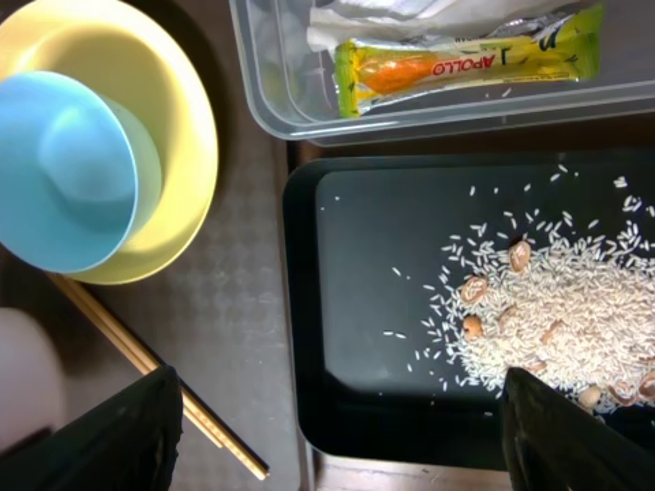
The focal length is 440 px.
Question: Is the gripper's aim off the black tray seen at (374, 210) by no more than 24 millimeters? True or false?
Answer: false

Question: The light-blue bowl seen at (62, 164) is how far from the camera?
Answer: ~309 millimeters

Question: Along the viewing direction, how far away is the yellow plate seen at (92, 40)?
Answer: ~287 millimeters

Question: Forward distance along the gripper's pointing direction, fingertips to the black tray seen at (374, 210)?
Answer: ~193 millimeters

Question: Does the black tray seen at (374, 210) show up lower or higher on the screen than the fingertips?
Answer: higher

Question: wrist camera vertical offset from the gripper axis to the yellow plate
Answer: up: 73 millimeters

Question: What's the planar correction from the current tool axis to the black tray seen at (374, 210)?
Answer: right: 23 millimeters; down: 27 millimeters

